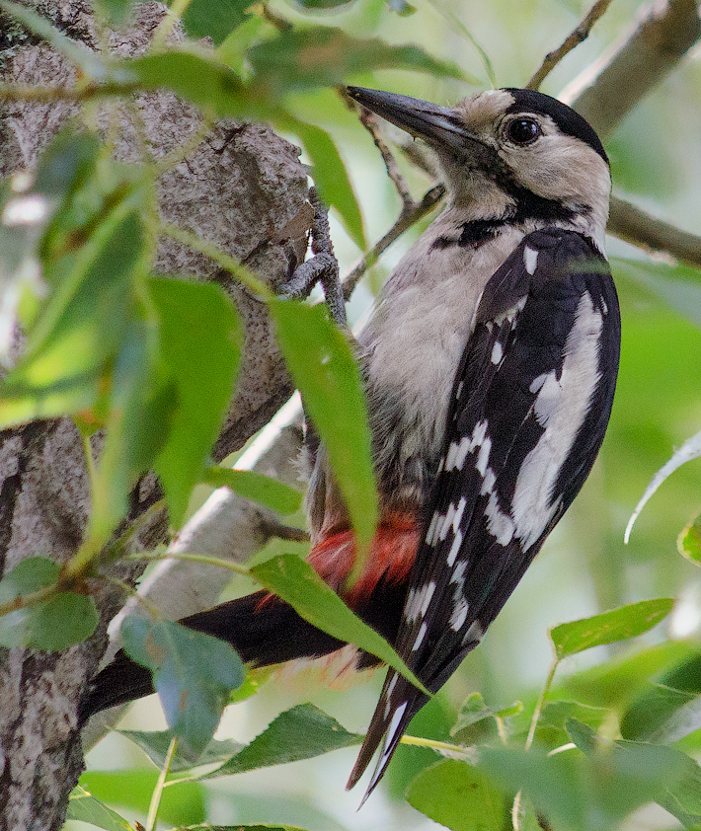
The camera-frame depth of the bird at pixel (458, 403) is 272 mm.
